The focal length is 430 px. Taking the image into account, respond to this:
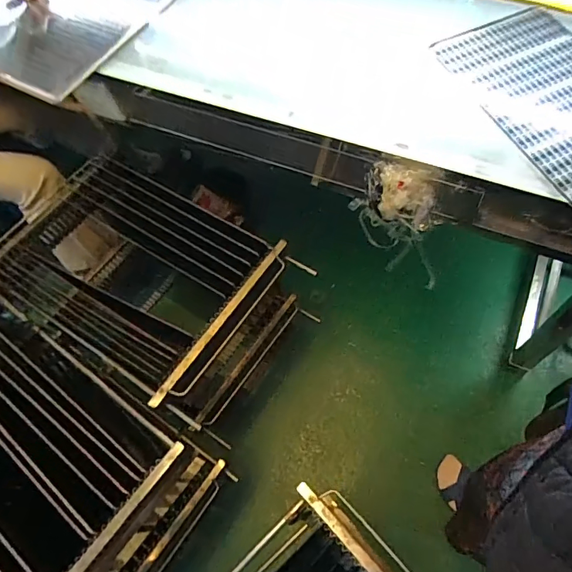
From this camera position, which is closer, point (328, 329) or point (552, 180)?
point (552, 180)

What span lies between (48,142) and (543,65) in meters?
1.493

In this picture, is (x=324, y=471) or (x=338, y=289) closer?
(x=324, y=471)

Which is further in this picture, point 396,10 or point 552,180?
point 396,10

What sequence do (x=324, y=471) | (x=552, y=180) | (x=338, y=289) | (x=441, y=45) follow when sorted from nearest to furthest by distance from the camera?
(x=552, y=180), (x=441, y=45), (x=324, y=471), (x=338, y=289)

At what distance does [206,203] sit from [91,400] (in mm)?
745

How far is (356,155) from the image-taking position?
0.736 m

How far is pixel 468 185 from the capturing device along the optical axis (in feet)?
2.170

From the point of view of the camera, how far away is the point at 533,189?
1.989ft

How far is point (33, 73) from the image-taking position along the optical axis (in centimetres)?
99.9

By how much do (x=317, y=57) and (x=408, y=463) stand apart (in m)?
1.143

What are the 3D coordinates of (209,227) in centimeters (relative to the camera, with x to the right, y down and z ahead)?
(-15.7, -12.7, 98.6)

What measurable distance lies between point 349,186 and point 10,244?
30.40 inches

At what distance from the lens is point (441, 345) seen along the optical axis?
1290 mm

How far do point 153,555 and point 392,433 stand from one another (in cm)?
67.5

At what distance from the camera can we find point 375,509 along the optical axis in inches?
45.59

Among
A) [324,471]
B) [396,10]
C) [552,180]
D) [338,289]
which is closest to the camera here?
[552,180]

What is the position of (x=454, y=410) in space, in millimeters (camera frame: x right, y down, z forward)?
(518, 380, 1252)

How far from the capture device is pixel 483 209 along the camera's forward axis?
2.301 feet

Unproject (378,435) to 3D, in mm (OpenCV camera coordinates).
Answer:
(282, 447, 1259)

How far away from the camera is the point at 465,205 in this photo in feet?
2.326

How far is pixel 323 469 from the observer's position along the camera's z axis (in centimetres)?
121.8

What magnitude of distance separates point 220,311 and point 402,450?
0.722 m
